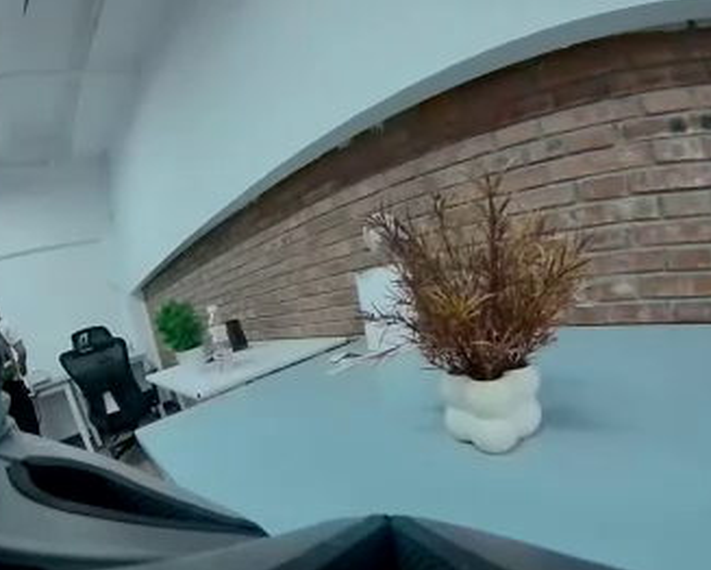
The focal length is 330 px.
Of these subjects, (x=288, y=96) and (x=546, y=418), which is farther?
(x=288, y=96)

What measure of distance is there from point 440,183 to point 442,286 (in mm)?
717

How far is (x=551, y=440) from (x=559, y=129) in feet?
2.344

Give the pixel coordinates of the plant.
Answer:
(488,316)

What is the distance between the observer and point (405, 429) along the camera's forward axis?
374mm

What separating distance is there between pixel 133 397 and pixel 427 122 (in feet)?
8.571

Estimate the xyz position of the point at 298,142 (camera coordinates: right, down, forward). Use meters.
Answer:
(-0.192, -0.484, 1.113)

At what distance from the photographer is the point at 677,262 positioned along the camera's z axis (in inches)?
20.32

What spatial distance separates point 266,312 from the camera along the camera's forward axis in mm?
1633

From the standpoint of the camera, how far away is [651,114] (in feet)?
1.733

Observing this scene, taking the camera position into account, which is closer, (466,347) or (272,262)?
(466,347)

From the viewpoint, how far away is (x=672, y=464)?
0.564 ft

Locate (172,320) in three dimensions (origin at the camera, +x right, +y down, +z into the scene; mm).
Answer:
(-634, 103, 1076)

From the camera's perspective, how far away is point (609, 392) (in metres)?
0.325

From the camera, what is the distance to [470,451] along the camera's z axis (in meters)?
0.290

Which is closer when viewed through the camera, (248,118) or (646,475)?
(646,475)

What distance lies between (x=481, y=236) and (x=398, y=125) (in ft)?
1.390

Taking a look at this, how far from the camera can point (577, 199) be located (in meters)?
0.662
